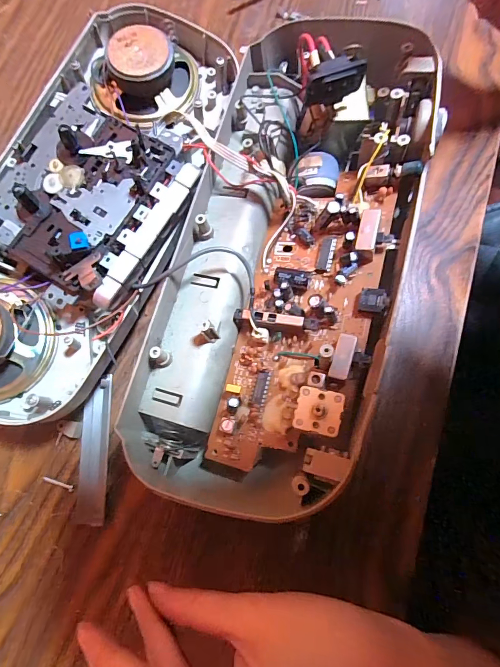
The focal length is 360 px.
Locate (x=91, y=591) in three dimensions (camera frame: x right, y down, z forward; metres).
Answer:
(-0.093, 0.151, 0.194)

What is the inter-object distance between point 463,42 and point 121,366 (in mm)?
361

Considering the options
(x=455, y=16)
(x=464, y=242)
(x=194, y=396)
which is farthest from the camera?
(x=455, y=16)

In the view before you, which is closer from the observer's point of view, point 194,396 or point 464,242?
point 194,396

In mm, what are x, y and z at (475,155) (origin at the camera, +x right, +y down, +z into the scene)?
(162, -128, 294)

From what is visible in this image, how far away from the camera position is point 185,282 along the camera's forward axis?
0.213 meters

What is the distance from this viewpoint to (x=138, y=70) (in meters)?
0.235

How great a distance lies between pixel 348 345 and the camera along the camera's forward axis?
187mm

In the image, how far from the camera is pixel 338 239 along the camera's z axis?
0.217 metres

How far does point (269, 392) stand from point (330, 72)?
166mm

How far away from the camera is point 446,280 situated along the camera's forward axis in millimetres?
266

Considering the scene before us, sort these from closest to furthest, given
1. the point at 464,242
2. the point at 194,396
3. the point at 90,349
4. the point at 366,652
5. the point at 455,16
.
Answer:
the point at 366,652, the point at 194,396, the point at 90,349, the point at 464,242, the point at 455,16

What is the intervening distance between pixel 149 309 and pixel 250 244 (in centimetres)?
8.1

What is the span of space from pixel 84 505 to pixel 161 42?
11.68 inches

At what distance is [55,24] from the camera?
297 mm

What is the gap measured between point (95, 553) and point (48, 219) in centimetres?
19.8

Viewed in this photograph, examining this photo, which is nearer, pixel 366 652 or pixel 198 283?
pixel 366 652

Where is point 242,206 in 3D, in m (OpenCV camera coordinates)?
(-0.006, -0.075, 0.225)

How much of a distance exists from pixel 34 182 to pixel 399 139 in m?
0.208

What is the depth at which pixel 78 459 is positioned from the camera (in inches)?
8.38

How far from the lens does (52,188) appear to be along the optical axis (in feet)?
0.687

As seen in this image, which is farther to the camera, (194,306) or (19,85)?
(19,85)

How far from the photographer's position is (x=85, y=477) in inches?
8.22
